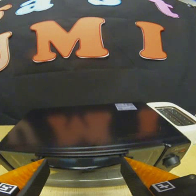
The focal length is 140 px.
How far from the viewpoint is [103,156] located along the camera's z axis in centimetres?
18.4

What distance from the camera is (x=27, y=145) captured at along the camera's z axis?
196 millimetres

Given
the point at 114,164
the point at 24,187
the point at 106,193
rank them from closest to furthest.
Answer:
the point at 24,187, the point at 114,164, the point at 106,193

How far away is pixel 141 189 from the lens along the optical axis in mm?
76

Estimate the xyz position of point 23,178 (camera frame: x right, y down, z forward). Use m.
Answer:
(-0.064, 0.079, 0.085)

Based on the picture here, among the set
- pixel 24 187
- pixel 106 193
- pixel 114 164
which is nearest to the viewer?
pixel 24 187

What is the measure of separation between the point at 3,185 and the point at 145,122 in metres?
0.269

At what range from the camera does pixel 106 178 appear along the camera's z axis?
0.262 meters

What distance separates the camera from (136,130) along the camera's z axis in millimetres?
241

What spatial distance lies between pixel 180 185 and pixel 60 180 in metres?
0.284

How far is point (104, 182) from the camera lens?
0.860 ft

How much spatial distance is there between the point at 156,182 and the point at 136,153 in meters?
0.117

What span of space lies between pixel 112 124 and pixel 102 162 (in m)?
0.102

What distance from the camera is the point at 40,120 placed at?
291mm

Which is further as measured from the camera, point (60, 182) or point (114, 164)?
point (60, 182)

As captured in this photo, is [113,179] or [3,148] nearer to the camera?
[3,148]

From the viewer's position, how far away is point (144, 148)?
19.5 centimetres

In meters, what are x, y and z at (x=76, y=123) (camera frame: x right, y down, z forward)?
(-0.044, 0.061, 0.274)

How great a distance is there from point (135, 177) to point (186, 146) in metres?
0.166

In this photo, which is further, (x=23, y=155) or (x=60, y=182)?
(x=60, y=182)

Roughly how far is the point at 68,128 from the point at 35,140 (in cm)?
7.2

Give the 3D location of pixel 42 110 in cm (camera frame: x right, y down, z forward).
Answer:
(-15.3, 3.9, 35.5)

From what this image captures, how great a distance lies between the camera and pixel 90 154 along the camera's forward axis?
0.599 ft
